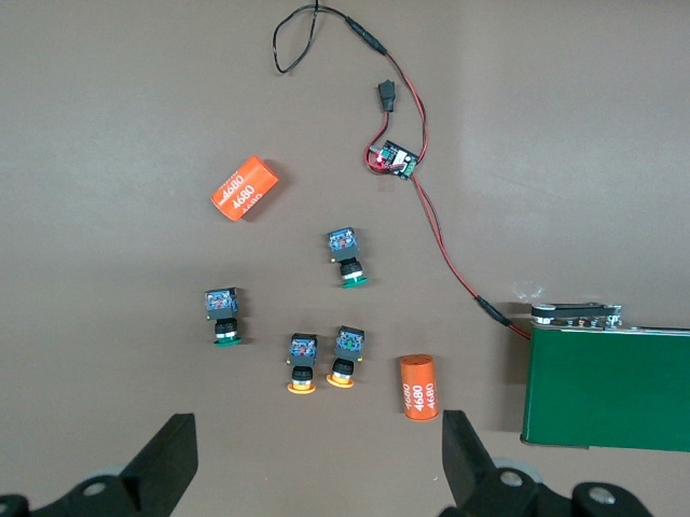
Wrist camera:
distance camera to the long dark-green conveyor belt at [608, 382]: 20.2 inches
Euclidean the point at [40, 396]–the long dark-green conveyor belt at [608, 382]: 31.3 inches
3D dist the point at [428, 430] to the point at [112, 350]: 18.8 inches
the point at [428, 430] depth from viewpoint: 23.8 inches
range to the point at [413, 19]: 21.2 inches
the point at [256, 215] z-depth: 22.9 inches
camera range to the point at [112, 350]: 24.0 inches
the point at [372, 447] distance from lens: 24.1 inches
